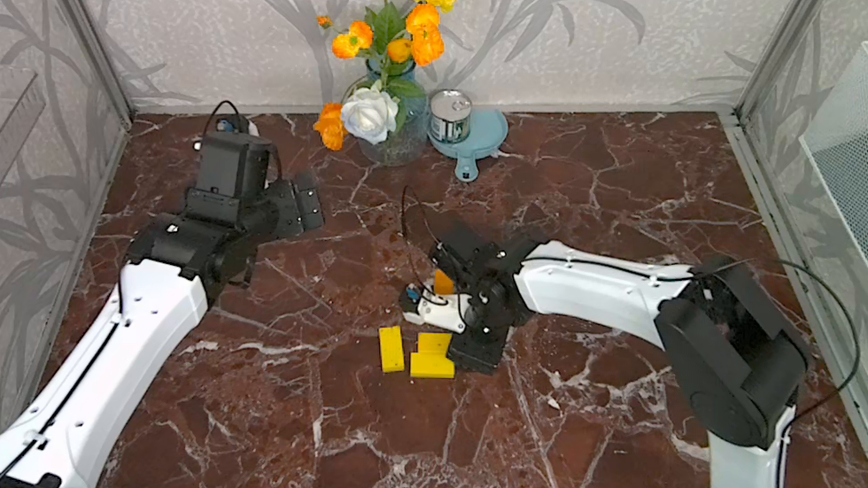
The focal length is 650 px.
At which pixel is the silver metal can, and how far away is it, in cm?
(450, 106), 116.3 cm
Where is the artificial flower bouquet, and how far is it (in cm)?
(406, 29), 78.6 cm
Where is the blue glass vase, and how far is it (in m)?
(389, 78), 1.009 m
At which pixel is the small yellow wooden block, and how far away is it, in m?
(391, 337), 0.933 m
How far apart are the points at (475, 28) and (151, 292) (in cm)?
78.4
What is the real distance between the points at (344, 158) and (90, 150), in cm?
45.8
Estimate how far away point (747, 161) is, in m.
1.199
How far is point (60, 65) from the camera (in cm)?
106.8
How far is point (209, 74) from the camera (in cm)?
121.4
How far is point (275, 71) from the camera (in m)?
1.210
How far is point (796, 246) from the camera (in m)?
1.096
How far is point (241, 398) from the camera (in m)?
0.888
